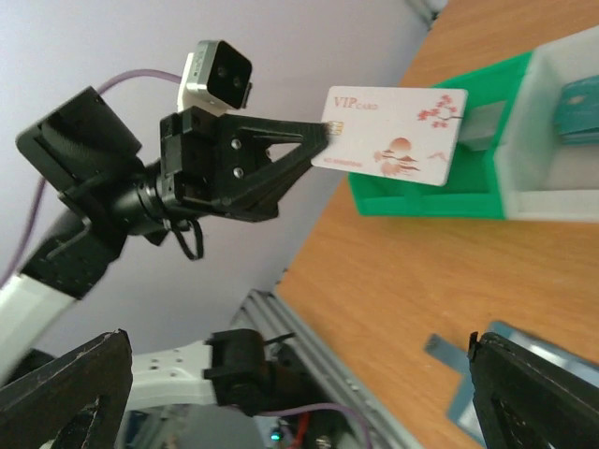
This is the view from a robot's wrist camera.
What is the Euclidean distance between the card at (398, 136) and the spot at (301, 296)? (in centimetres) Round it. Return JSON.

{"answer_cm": 47}

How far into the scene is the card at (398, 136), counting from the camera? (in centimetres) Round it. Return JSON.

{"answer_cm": 22}

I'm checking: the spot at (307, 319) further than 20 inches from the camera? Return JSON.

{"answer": true}

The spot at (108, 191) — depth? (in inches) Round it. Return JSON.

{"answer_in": 12}

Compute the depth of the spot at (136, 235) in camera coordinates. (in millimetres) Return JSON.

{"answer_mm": 323}

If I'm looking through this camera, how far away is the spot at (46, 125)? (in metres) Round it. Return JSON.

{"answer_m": 0.26}

